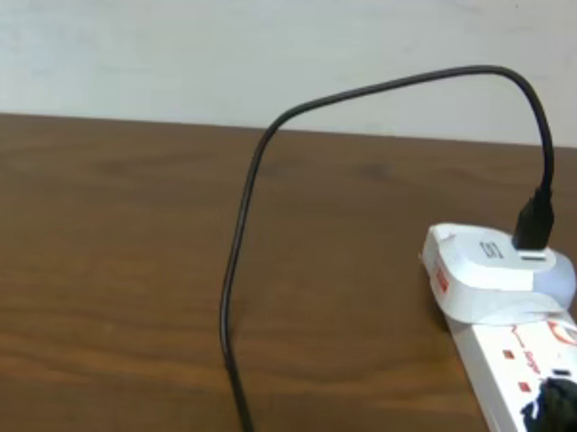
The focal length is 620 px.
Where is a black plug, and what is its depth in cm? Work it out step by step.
Pixel: (532, 232)
Edge pixels: (528, 250), (542, 190)
Span in pixels = sqrt((542 - 528)^2 + (250 - 190)^2) = 62 px
Physical span: about 3.5 cm
Distance = focal length * physical span / span in pixels = 620 * 3.5 / 62 = 35.0 cm
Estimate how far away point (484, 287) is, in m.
0.326
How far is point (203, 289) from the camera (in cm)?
39.3
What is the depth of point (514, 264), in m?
0.334
